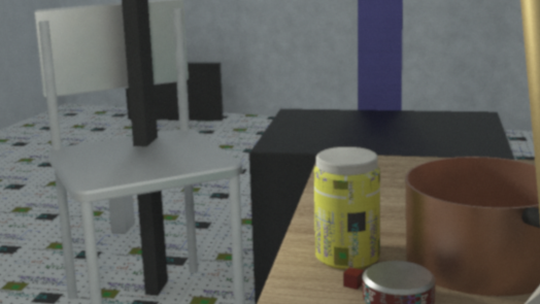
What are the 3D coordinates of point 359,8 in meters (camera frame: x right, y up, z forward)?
(0.272, 0.438, 2.356)

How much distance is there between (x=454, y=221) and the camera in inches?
37.28

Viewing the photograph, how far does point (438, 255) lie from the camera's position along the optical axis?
3.203 ft

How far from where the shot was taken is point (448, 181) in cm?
111.8

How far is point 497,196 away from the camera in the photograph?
1116 millimetres

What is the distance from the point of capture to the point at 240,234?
6.537 ft

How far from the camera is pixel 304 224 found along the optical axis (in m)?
1.190

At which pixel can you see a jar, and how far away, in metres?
(347, 207), 1.004 metres

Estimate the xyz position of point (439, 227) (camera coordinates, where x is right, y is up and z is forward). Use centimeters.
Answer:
(20.7, -9.2, 96.4)

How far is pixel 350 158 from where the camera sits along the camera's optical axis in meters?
1.017

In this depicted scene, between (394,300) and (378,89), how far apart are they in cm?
156.9

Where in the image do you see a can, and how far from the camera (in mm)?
(399, 289), 908 mm

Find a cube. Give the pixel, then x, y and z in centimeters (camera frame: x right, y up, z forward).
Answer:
[352, 278], at (10.3, -15.9, 98.1)

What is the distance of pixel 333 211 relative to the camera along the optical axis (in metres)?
1.012

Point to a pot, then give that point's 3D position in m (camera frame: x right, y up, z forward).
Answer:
(476,233), at (0.245, -0.097, 0.940)
